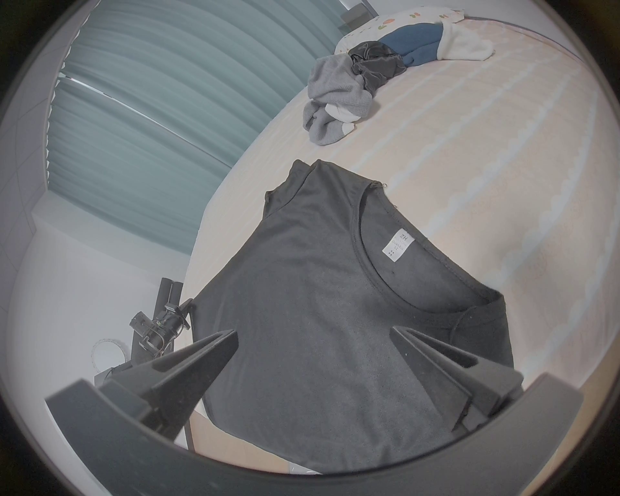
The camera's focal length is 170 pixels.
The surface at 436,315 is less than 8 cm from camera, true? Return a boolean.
False
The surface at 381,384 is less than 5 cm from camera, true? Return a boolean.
False
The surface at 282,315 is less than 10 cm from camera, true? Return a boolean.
False
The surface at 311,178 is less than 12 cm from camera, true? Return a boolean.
False
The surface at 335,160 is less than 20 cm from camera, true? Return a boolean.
False
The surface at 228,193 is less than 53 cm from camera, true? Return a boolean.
False
